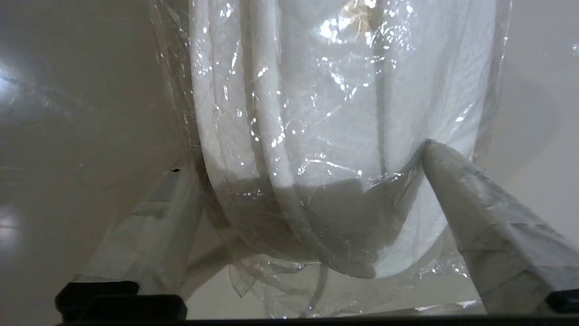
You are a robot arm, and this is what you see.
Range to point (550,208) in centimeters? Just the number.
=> 23.4
